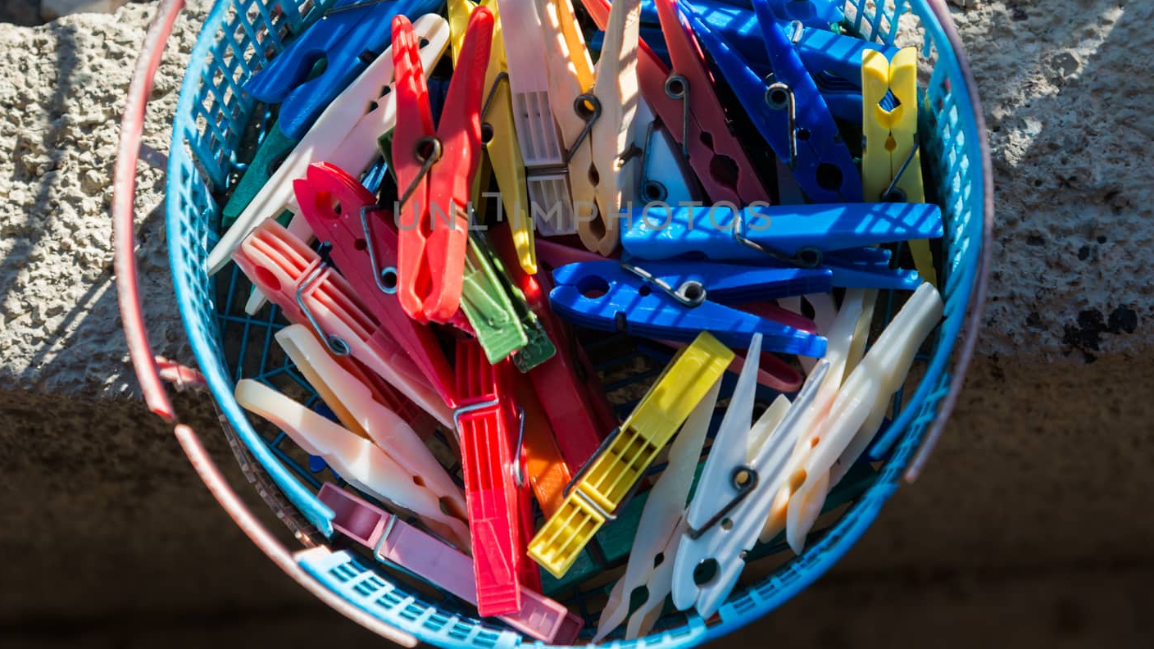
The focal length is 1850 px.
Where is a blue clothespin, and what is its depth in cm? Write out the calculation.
Pixel: (780, 231)
Opposite edges: (620, 237), (943, 226)
Span in pixels = √((943 - 620)² + (237 - 226)²) = 323 px
Real span ≈ 7.4 cm
Depth = focal length × real span / span in pixels = 1850 × 7.4 / 323 = 42.4 cm
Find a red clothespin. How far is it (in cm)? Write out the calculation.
Pixel: (435, 169)
Opposite edges: (425, 320), (474, 8)
Span in pixels = √((474 - 425)² + (320 - 8)²) = 316 px
Real span ≈ 7.2 cm
Depth = focal length × real span / span in pixels = 1850 × 7.2 / 316 = 42.2 cm
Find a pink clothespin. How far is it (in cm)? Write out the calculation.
Pixel: (367, 260)
Opposite edges: (312, 165), (454, 404)
Span in pixels = √((454 - 312)² + (404 - 165)²) = 278 px
Real span ≈ 6.5 cm
Depth = focal length × real span / span in pixels = 1850 × 6.5 / 278 = 43.3 cm
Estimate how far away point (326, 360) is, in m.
0.43
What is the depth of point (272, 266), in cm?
42.9
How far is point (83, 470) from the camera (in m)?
0.52
